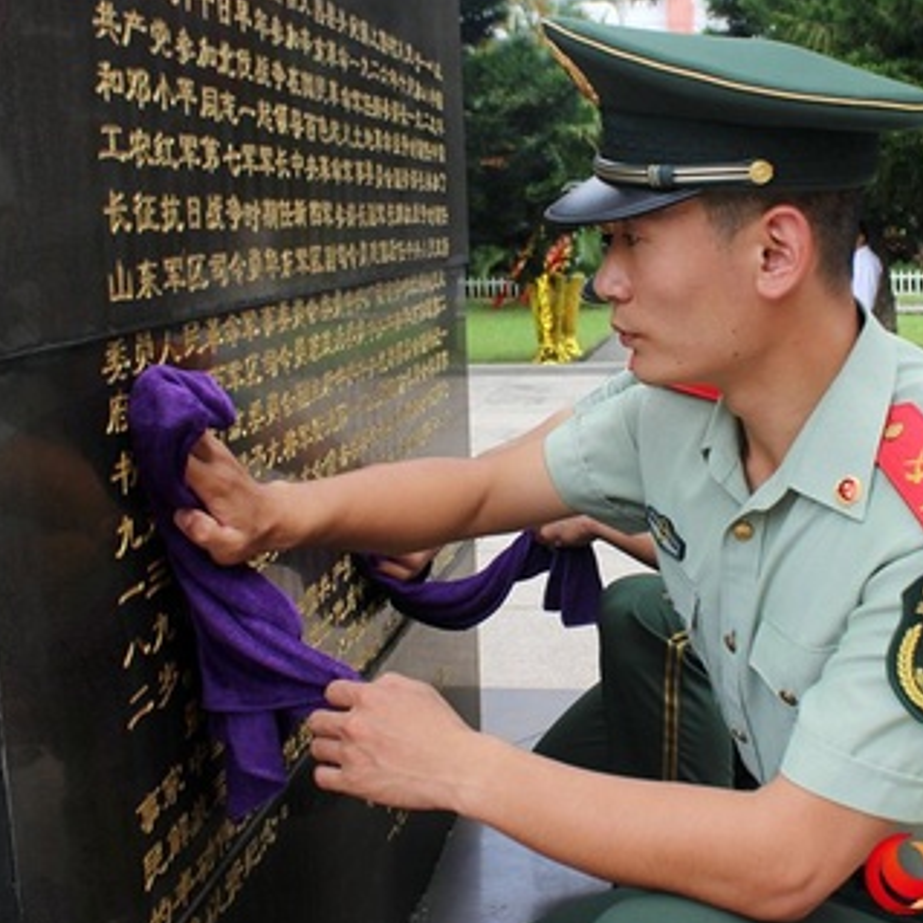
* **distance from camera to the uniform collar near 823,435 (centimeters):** 183.8
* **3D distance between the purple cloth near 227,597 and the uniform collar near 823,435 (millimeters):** 477
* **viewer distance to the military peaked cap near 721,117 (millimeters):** 1817
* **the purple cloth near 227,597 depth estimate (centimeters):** 182.9
